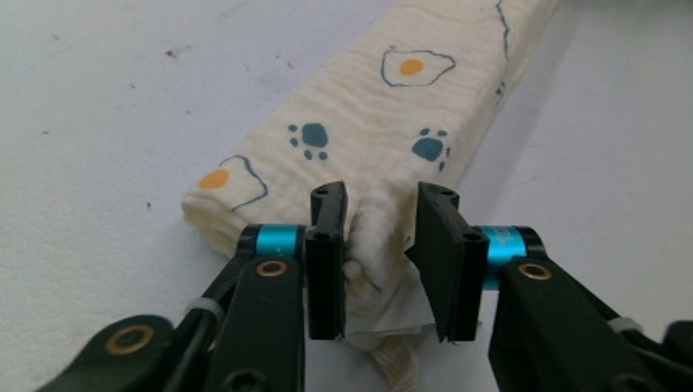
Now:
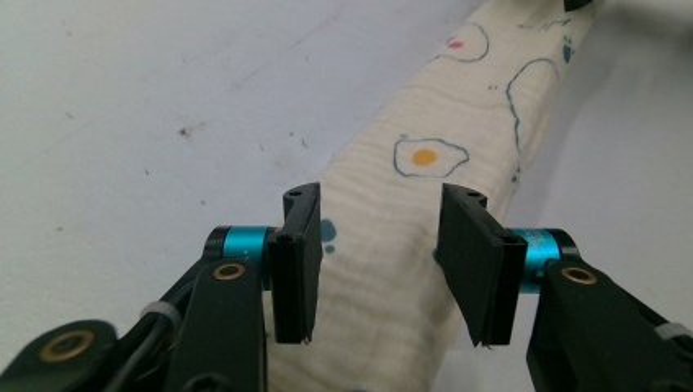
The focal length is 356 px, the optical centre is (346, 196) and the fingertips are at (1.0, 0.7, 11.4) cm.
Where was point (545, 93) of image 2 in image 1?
[536, 6]
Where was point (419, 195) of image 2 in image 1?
[403, 105]
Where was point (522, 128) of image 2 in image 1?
[511, 36]
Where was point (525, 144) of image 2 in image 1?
[514, 52]
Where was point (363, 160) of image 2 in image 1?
[352, 68]
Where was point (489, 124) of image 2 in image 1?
[478, 34]
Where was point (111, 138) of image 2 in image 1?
[98, 57]
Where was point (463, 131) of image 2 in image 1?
[451, 42]
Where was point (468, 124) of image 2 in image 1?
[456, 36]
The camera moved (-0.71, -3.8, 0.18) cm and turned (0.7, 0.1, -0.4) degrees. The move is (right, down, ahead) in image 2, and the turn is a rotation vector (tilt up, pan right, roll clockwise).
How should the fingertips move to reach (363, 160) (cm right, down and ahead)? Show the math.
In image 1: (352, 68)
Lens distortion: small
Corrected for the turn = (352, 68) rotated by (-0.7, -0.1, 0.4) degrees = (352, 73)
Disparity in y = 73 − 160 = -87 px
Pixels from centre = 73 − 196 = -123 px
Depth = (focal length × move down − pixels from centre × move ahead) ÷ disparity = (356 × (-3.8) − (-123) × 0.18) ÷ (-87) = (-1352.8 − (-22.14)) ÷ (-87) = -1330.66 ÷ (-87) = 15.3 cm
Right of the camera = (x − centre x) × depth ÷ focal length = (363 − 346) × 15.3 ÷ 356 = 0.7 cm
Down from the camera = (y − centre y) × depth ÷ focal length = (160 − 196) × 15.3 ÷ 356 = -1.5 cm
Offset = (right, down, depth) − fingertips = (0.7, -1.5, 15.3) − (1.0, 0.7, 11.4) = (-0.3, -2.2, 3.9) cm
Between the fingers? no
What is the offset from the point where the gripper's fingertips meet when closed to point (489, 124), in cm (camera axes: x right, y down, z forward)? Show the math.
In image 1: (478, 34)
Lens distortion: small
Corrected for the turn = (478, 34) rotated by (-0.7, -0.1, 0.4) degrees = (478, 40)
Disparity in y = 40 − 124 = -84 px
Pixels from centre = 40 − 196 = -156 px
Depth = (focal length × move down − pixels from centre × move ahead) ÷ disparity = (356 × (-3.8) − (-156) × 0.18) ÷ (-84) = (-1352.8 − (-28.08)) ÷ (-84) = -1324.72 ÷ (-84) = 15.8 cm
Right of the camera = (x − centre x) × depth ÷ focal length = (489 − 346) × 15.8 ÷ 356 = 6.3 cm
Down from the camera = (y − centre y) × depth ÷ focal length = (124 − 196) × 15.8 ÷ 356 = -3.2 cm
Offset = (right, down, depth) − fingertips = (6.3, -3.2, 15.8) − (1.0, 0.7, 11.4) = (5.3, -3.9, 4.4) cm
Between the fingers? no
